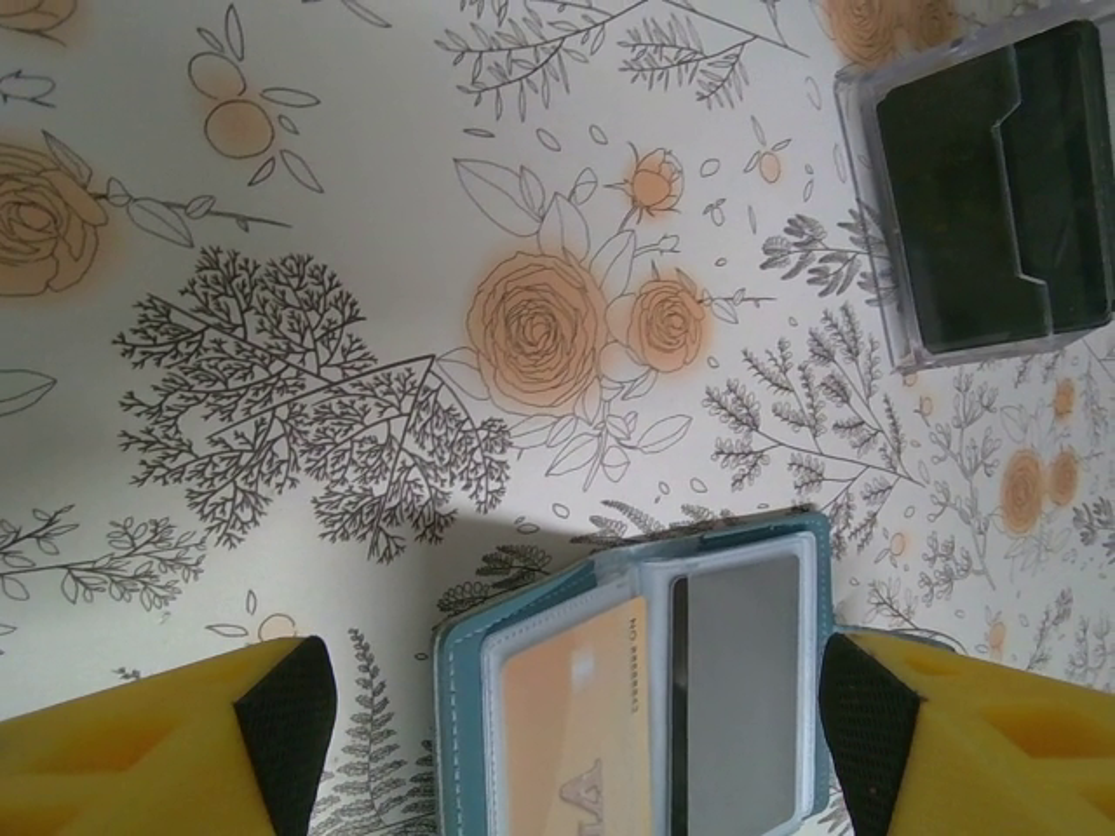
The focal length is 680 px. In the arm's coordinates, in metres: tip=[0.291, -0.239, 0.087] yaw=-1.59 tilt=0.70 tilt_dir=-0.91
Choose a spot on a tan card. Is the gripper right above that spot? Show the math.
Tan card: at (568, 732)
Going straight down, the gripper lands at: (398, 564)
Error right in the picture ≈ 0.031 m
Error up in the picture ≈ -0.039 m
Picture right, in the arm's axes = (cos(yaw), sin(yaw)) = (cos(-1.59), sin(-1.59)) = (-0.019, -1.000)
Picture up, in the arm's axes = (-sin(yaw), cos(yaw)) = (1.000, -0.019)
Move = error right · picture right + error up · picture up = 0.031 · (-0.019, -1.000) + (-0.039) · (1.000, -0.019) = (-0.040, -0.030) m
Target = tip + move = (0.291, -0.239) + (-0.040, -0.030) = (0.251, -0.269) m
Length of the move = √((-0.040)² + (-0.030)²) = 0.050 m
Lined up (within 0.02 m)? 0.050 ≥ 0.02, so no
